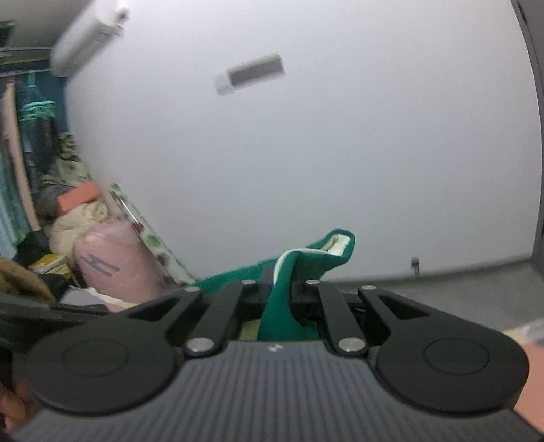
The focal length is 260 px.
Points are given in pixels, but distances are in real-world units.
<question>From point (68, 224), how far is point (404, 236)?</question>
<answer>~196 cm</answer>
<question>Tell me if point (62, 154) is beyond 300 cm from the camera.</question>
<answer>nope</answer>
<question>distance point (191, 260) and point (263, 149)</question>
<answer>My estimate is 88 cm.</answer>
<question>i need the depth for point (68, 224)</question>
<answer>Roughly 128 cm from the viewpoint.</answer>
